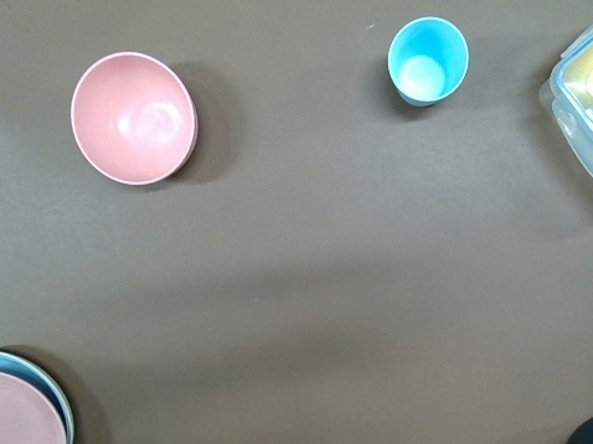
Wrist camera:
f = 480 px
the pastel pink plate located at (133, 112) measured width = 13.2cm
